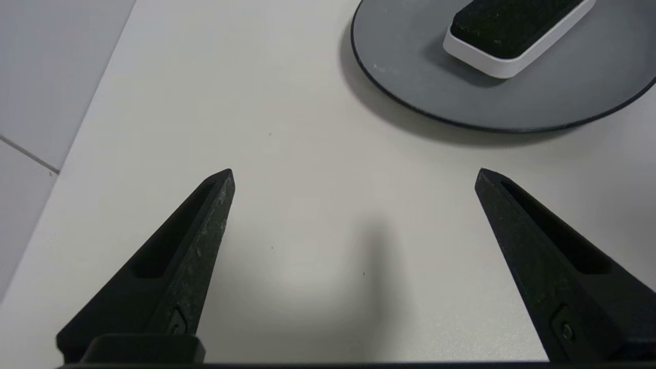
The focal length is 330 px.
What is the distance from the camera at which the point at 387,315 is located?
18.8 cm

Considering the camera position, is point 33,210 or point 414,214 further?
point 33,210

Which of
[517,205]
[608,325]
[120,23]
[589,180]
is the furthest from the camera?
[120,23]

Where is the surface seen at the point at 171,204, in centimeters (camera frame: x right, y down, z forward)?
(-11.7, 1.7, 25.1)

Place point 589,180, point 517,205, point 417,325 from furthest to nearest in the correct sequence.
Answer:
point 589,180
point 417,325
point 517,205

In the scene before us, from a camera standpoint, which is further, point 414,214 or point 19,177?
point 19,177

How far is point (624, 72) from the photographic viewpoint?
0.724 feet

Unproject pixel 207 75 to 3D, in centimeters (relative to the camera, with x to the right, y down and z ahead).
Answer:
(-11.3, -10.4, 31.9)

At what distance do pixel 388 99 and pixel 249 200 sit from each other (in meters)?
0.135

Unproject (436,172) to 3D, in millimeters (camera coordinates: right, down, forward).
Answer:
(77, -6, 227)

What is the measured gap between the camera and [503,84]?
24.9cm

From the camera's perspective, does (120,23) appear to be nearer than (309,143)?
No

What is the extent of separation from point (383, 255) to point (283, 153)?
0.109m

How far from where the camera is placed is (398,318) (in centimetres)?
18.7

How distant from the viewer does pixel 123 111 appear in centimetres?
31.3

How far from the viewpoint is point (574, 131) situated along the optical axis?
22.5cm

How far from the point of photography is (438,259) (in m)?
0.199

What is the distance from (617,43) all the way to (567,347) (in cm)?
26.6

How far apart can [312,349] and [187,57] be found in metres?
0.301

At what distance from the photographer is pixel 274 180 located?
247mm

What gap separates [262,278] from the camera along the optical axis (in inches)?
8.32

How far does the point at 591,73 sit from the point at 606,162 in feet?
0.231

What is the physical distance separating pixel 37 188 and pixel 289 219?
0.704 feet
